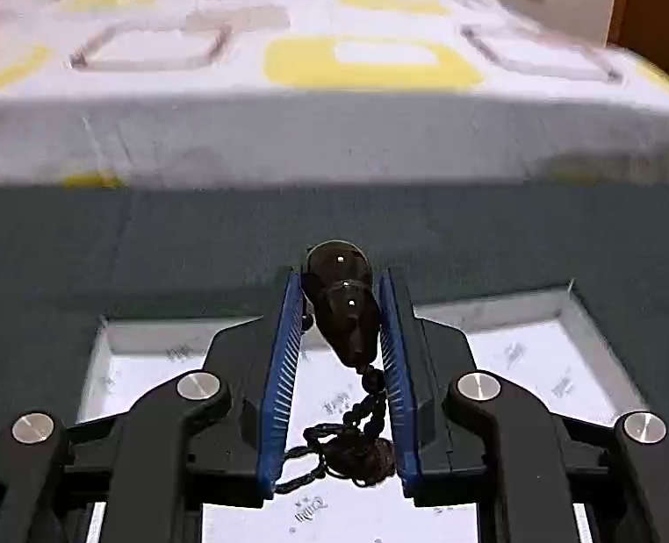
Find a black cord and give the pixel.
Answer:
[341, 313]

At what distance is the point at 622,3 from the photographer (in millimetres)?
1831

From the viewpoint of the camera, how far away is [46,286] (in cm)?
39.6

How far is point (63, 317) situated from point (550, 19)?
83.27 inches

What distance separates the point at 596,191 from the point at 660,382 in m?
0.29

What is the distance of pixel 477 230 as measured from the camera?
0.50m

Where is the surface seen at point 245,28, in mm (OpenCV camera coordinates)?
(-136, -358, 743)

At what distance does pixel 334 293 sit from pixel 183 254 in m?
0.37

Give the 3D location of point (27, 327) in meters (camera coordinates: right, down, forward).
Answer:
(-0.224, 0.052, 0.356)

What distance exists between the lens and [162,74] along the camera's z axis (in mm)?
583

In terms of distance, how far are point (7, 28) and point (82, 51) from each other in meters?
0.28

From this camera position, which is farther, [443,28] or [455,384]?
[443,28]

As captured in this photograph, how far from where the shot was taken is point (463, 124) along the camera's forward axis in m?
0.56

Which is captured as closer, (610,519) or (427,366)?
(610,519)

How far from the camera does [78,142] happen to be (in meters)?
0.54

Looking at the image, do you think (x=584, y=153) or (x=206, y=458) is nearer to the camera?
(x=206, y=458)

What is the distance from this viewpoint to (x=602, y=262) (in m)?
0.46

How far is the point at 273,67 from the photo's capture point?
1.962 ft
